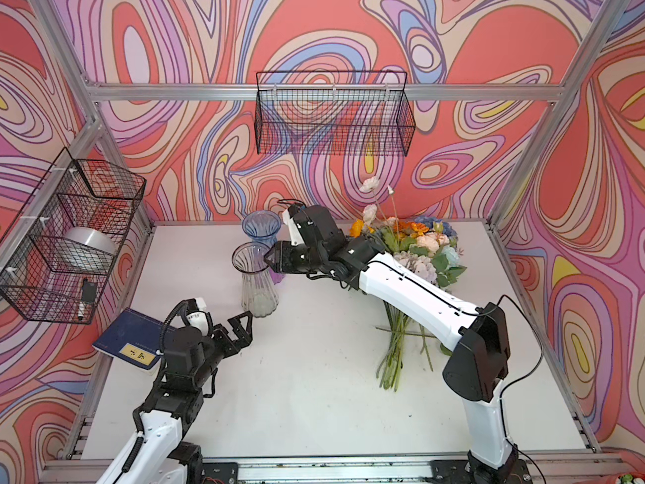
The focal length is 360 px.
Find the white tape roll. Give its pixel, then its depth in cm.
(89, 250), 71.2 cm
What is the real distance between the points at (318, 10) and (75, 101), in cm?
62.7
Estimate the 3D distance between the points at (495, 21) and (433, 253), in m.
0.555
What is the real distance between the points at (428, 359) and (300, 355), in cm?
31.8
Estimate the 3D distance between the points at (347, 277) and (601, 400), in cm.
70.5
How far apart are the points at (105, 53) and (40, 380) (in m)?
0.756
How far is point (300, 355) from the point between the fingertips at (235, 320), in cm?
20.8
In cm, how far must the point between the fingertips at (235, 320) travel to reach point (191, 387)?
22.2
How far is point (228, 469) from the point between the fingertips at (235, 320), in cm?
30.7
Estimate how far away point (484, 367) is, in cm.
50.5
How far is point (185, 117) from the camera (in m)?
0.994
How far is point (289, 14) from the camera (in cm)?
82.6
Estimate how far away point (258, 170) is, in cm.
113.3
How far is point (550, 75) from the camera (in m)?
0.925
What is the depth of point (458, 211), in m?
1.278
